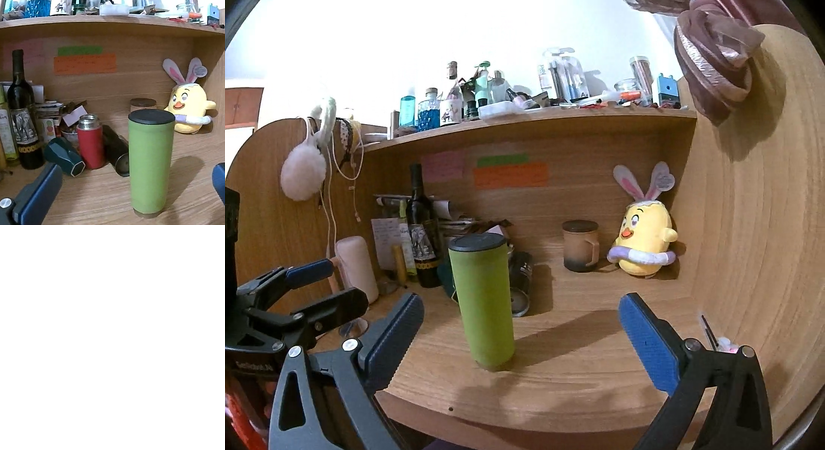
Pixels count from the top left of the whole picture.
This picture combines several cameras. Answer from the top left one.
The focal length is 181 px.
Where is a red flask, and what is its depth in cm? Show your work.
Pixel: (90, 144)
Endpoints: (78, 142), (102, 140)
Span in the image = √((102 − 78)² + (142 − 140)²) = 24 px
True span ≈ 5.7 cm
Depth = focal length × true span ÷ span in the image = 181 × 5.7 ÷ 24 = 43.0 cm
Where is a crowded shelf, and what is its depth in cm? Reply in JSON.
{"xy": [96, 24], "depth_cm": 37.7}
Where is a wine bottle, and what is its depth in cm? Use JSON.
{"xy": [22, 114], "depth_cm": 35.6}
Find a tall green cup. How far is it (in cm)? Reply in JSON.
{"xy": [150, 163], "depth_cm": 24.2}
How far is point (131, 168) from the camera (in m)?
0.262
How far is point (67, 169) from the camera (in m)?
0.374
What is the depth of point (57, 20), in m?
0.314
